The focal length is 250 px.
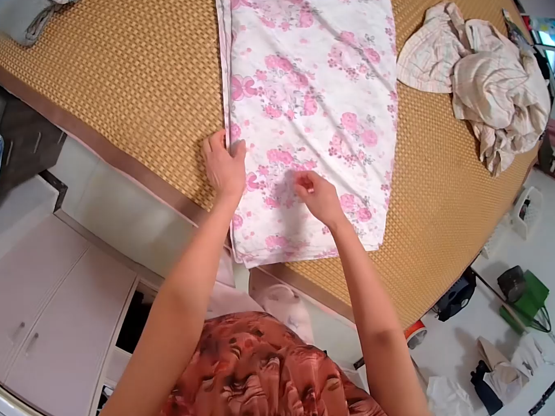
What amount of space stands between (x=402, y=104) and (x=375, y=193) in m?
0.247

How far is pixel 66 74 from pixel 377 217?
0.851 metres

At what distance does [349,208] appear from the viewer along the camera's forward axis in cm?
60.2

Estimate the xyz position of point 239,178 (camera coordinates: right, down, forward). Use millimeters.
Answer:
(-67, -52, 437)

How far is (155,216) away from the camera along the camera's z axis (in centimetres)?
103.4

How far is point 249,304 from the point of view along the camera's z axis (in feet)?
1.738

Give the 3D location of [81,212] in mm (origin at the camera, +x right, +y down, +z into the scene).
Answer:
(-974, 9, 977)

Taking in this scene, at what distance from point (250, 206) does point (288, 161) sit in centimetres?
13.0

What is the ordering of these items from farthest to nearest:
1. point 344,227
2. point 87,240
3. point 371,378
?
point 87,240
point 344,227
point 371,378

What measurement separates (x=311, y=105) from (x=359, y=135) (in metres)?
0.133

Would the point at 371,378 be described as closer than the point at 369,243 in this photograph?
Yes

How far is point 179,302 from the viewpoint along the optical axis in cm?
28.7

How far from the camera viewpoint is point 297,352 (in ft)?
1.009

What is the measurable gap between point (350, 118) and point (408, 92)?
0.676 feet

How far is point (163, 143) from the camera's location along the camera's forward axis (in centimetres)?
48.8

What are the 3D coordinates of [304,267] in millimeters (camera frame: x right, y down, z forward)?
(76, 164, 684)

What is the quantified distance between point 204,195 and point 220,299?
0.780ft

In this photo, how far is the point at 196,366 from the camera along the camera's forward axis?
0.754 feet

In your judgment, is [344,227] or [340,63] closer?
[344,227]

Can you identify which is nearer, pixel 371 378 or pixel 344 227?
pixel 371 378

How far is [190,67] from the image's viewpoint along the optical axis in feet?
1.439

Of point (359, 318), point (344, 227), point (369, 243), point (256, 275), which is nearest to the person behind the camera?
point (359, 318)

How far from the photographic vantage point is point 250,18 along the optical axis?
38.6 cm
